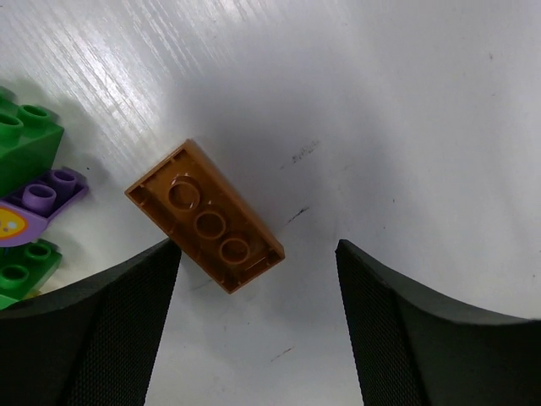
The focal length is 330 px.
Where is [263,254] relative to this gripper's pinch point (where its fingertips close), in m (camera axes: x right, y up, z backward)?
(0.003, -0.004, 0.000)

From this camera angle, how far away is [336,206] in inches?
5.87

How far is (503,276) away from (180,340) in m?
0.174

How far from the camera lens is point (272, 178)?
0.466 ft

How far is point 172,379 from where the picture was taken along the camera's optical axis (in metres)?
0.188

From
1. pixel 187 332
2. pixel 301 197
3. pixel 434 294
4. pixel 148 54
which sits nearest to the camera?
pixel 434 294

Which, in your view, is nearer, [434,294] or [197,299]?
[434,294]

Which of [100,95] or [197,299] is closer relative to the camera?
[100,95]

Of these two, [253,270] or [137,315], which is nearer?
[137,315]

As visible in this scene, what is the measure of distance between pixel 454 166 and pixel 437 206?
20mm

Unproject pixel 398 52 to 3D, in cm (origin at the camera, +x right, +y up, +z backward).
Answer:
(4.9, 5.8, -12.5)

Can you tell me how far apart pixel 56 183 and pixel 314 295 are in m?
0.125

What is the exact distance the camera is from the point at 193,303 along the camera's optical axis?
0.166m

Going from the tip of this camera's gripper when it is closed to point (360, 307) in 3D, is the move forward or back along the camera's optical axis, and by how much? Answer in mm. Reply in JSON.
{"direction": "back", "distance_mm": 39}

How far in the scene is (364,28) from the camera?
121 mm

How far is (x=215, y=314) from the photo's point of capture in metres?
0.170

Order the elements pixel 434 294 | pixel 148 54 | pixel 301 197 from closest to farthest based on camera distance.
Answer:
pixel 434 294 → pixel 148 54 → pixel 301 197

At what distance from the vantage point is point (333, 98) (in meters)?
0.130

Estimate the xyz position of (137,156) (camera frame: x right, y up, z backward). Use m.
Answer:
(-0.054, 0.020, -0.135)

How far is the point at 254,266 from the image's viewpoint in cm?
15.2

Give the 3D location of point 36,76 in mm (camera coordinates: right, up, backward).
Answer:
(-86, 47, -120)

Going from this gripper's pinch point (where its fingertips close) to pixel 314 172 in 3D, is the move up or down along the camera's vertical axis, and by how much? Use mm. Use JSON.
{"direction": "up", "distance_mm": 31}

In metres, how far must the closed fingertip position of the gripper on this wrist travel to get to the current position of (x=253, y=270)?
0.012

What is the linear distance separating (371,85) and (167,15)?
7.9 cm

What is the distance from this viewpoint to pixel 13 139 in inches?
4.11

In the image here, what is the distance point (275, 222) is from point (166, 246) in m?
0.049

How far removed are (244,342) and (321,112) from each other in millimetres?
126
